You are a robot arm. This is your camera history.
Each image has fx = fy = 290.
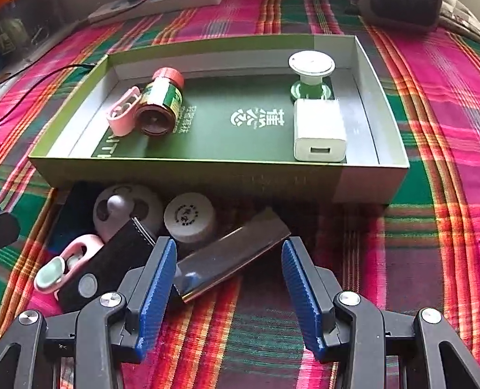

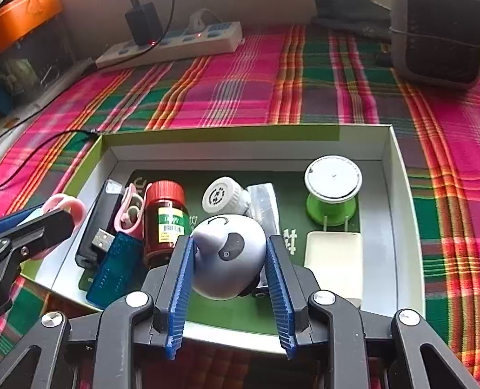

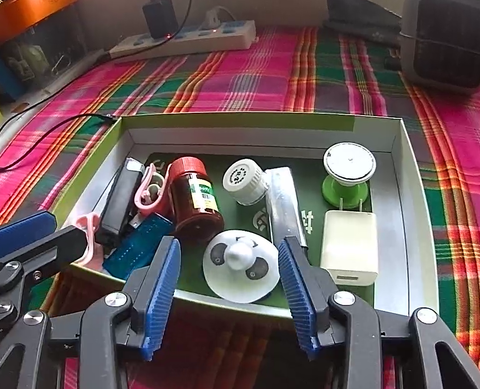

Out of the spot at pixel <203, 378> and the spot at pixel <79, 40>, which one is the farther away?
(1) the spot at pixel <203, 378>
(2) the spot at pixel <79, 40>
(2) the spot at pixel <79, 40>
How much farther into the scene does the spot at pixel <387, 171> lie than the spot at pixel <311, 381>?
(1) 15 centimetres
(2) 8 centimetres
(2) 8 centimetres
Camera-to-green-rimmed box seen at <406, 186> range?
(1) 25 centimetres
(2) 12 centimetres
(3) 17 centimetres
(3) 17 centimetres
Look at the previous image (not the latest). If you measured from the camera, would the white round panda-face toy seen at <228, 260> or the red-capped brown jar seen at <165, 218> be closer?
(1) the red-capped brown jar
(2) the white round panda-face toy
(2) the white round panda-face toy
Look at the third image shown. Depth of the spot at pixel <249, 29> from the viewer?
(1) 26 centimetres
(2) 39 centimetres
(2) 39 centimetres
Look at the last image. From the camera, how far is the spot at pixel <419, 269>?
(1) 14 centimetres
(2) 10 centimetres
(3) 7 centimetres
(1) 14 centimetres
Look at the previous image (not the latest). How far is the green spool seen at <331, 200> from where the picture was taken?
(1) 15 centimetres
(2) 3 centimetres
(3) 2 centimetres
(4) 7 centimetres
(1) 15 centimetres
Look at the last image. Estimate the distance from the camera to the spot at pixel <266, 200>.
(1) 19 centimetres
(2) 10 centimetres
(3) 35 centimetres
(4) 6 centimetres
(1) 19 centimetres
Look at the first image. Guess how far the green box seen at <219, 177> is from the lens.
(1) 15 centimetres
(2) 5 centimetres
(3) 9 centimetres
(1) 15 centimetres
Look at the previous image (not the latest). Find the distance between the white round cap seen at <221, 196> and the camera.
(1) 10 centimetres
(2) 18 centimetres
(2) 18 centimetres
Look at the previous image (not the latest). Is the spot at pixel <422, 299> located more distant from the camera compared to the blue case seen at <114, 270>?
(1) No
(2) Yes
(1) No
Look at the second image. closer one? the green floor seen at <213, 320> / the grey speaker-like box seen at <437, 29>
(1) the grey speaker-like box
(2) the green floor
(2) the green floor
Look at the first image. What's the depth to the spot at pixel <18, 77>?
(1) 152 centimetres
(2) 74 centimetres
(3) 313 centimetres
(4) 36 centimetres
(4) 36 centimetres
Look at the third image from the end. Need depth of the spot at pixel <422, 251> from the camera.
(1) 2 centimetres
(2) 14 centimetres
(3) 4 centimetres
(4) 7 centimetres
(2) 14 centimetres
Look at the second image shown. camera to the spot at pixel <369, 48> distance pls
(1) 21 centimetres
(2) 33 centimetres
(2) 33 centimetres
